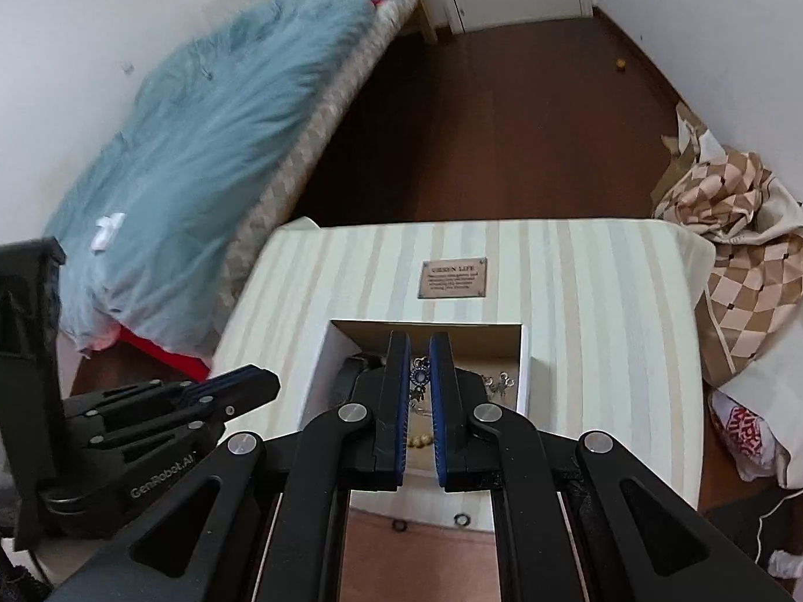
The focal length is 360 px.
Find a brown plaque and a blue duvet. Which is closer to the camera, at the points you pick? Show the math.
Brown plaque: pixel (445, 278), depth ≈ 39.4 cm
Blue duvet: pixel (225, 106), depth ≈ 67.0 cm
Compare the depths: 39.4 < 67.0
Answer: brown plaque
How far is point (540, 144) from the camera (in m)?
1.145
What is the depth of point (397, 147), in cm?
138.6
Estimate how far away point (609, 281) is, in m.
0.327
